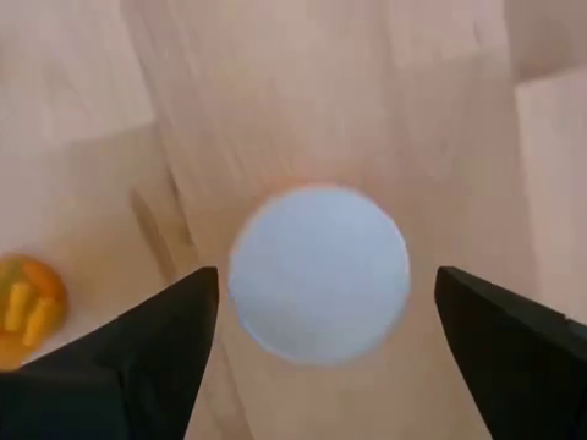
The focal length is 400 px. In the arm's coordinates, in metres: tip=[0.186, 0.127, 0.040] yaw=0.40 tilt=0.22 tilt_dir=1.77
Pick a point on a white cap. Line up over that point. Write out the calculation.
White cap: pixel (318, 282)
Going straight down, the gripper lands at: (332, 284)
Gap right in the picture ≈ -0.005 m
Gap up in the picture ≈ 0.004 m
Picture right, in the arm's axes = (cos(yaw), sin(yaw)) = (cos(0.40), sin(0.40)) = (0.921, 0.389)
Picture up, in the arm's axes = (-sin(yaw), cos(yaw)) = (-0.389, 0.921)
Move = gap right × picture right + gap up × picture up = -0.005 × (0.921, 0.389) + 0.004 × (-0.389, 0.921) = (-0.006, 0.002) m
Target = tip + move = (0.186, 0.127) + (-0.006, 0.002) = (0.180, 0.129) m
Length of the move = √((-0.006)² + 0.002²) = 0.006 m
Lined up before the move (within 0.02 m)? 0.006 < 0.02, so yes
